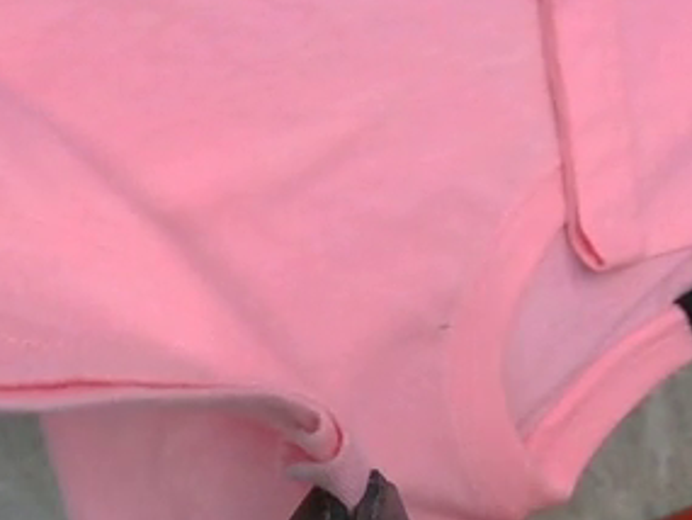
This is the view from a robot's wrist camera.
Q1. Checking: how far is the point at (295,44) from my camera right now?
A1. 0.263m

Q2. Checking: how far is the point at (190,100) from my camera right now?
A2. 0.257m

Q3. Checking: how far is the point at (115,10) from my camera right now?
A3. 0.248m

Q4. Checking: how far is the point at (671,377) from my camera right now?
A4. 0.320m

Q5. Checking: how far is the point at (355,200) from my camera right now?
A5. 0.275m

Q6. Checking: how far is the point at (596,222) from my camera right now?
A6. 0.299m

